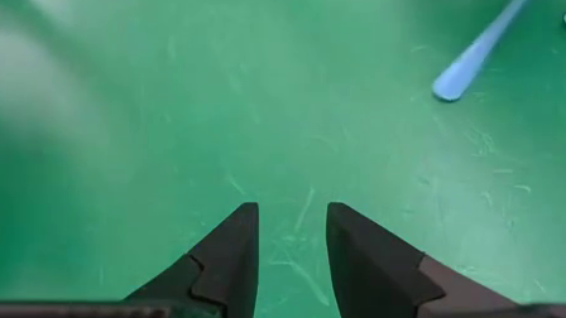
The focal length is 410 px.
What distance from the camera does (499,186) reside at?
257 millimetres

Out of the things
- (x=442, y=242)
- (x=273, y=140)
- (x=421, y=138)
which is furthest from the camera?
(x=273, y=140)

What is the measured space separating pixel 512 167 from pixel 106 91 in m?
0.338

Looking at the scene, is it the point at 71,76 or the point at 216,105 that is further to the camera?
the point at 71,76

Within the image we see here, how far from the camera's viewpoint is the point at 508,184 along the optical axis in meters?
0.256

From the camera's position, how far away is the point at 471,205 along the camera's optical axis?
0.257 meters

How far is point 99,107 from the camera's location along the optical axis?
0.375 meters

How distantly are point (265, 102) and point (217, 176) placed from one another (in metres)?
0.069

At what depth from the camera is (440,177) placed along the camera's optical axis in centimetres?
26.8

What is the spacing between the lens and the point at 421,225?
0.855 ft

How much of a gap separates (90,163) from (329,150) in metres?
0.212

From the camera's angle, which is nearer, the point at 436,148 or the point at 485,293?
the point at 485,293

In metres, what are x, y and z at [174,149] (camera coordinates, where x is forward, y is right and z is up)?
(0.333, -0.089, 0.008)

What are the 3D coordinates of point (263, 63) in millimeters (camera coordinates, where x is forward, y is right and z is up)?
(339, -17, 79)

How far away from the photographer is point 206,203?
1.007 ft

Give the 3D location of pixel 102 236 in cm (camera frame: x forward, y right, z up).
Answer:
(32.3, -14.6, -6.3)

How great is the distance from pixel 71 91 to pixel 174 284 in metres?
0.395

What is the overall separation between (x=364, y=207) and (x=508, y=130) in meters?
0.102

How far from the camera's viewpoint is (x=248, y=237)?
0.272 feet

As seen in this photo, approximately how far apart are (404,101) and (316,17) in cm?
10.8

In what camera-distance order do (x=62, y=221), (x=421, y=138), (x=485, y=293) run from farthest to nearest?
1. (x=62, y=221)
2. (x=421, y=138)
3. (x=485, y=293)

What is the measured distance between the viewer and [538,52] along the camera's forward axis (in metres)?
0.280

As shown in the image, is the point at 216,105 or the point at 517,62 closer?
the point at 517,62
